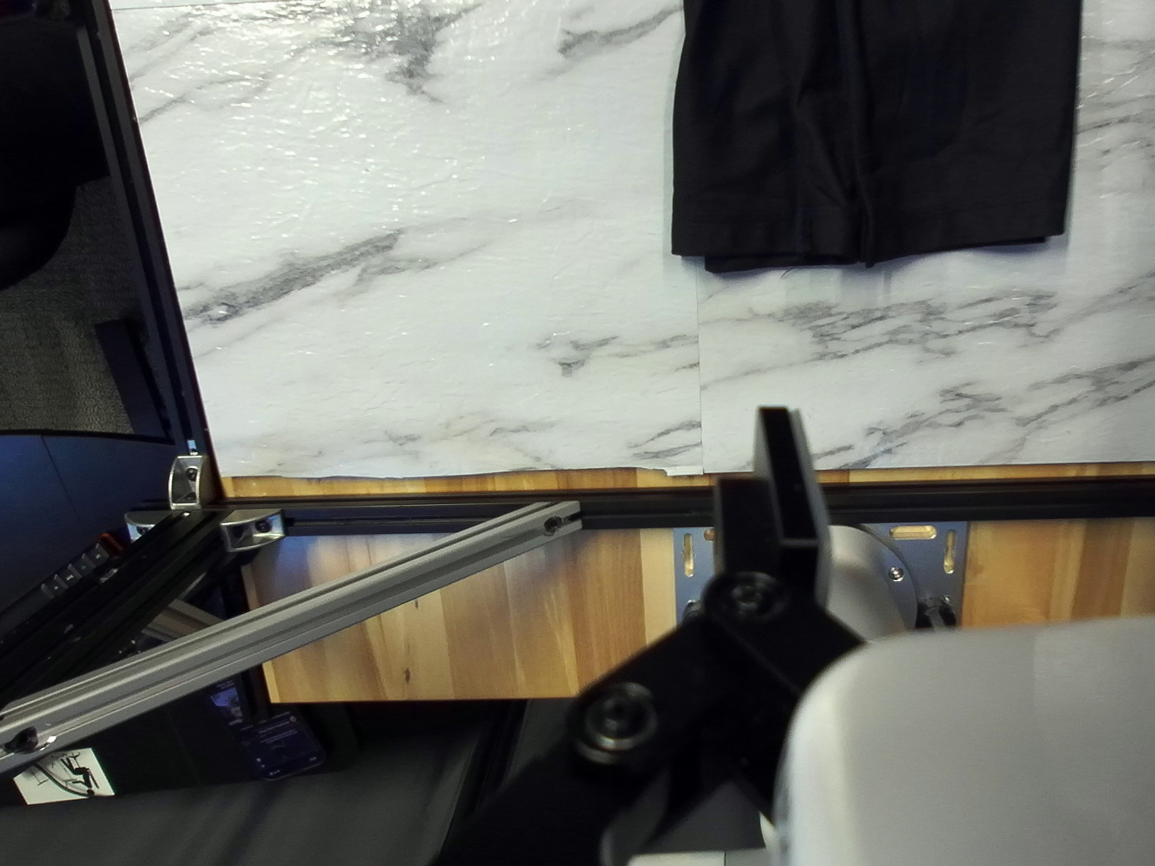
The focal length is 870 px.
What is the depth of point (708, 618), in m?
0.105
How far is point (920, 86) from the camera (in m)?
0.455
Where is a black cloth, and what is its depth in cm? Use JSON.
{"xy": [872, 128], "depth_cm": 46.1}
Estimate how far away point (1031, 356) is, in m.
0.510
